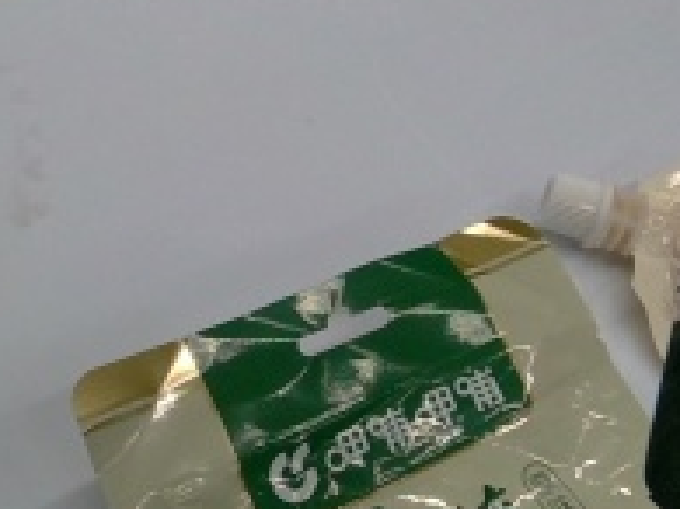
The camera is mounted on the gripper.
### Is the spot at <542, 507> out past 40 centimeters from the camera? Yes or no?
No.

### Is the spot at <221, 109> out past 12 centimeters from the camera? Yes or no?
Yes.

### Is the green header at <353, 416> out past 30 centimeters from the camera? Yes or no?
No.

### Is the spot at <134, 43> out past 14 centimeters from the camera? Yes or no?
Yes.

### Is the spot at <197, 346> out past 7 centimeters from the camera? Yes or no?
Yes.

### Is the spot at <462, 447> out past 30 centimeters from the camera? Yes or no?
No.

